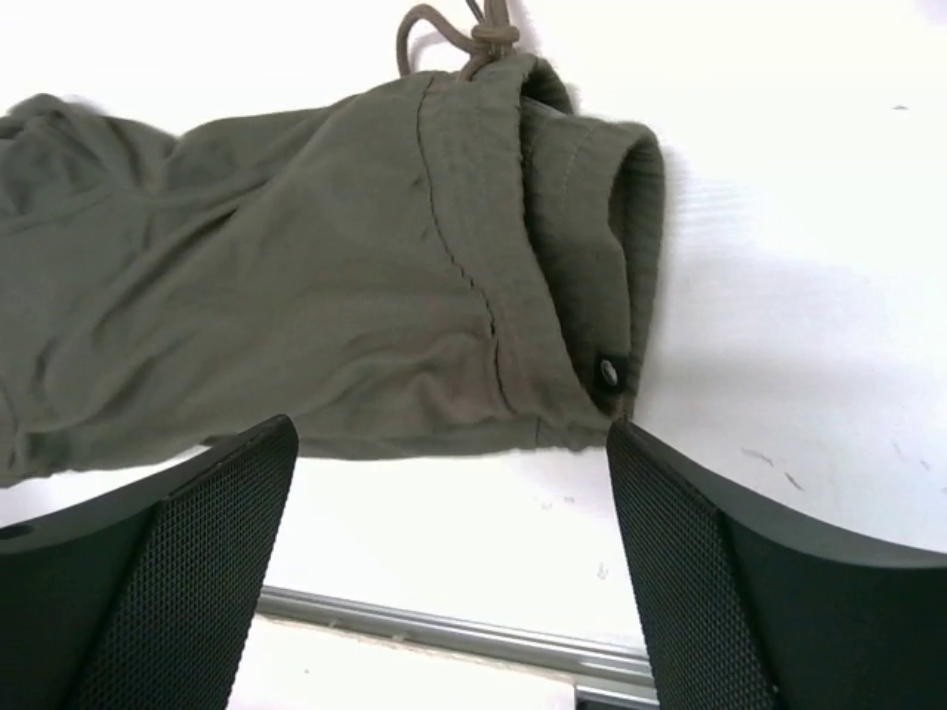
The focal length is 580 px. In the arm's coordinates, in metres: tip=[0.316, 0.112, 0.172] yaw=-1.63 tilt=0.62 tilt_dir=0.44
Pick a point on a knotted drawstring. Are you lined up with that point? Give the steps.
Knotted drawstring: at (491, 40)
Where the gripper would land if lowered vertically: (540, 320)
Gap right in the picture: about -0.037 m
Gap up in the picture: about 0.113 m
Picture right, in the arm's axes = (cos(yaw), sin(yaw)) = (cos(-1.63), sin(-1.63)) = (-0.059, -0.998)
Picture up, in the arm's axes = (-sin(yaw), cos(yaw)) = (0.998, -0.059)
Move = gap right * picture right + gap up * picture up = -0.037 * (-0.059, -0.998) + 0.113 * (0.998, -0.059) = (0.115, 0.030) m
Goal = tip + move = (0.316, 0.112) + (0.115, 0.030) = (0.431, 0.142) m
Distance to move = sqrt(0.115^2 + 0.030^2) = 0.119 m
Lined up (within 0.02 m)? 0.119 >= 0.02, so no
